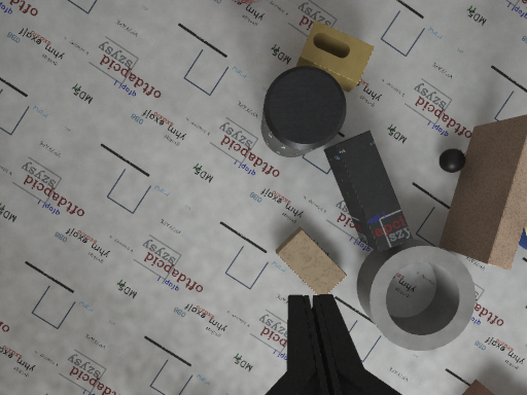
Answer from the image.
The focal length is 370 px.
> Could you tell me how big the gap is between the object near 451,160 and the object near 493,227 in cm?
0.6 cm
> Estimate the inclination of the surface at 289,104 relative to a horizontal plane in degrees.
0 deg
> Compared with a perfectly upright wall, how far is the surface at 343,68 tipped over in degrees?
89 deg
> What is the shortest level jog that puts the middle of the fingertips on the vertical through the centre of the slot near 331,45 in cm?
17.8 cm
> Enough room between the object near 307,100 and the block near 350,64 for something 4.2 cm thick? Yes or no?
No
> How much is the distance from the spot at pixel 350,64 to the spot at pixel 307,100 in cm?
11.2 cm
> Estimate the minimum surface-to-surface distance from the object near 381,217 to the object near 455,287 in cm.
1.2 cm
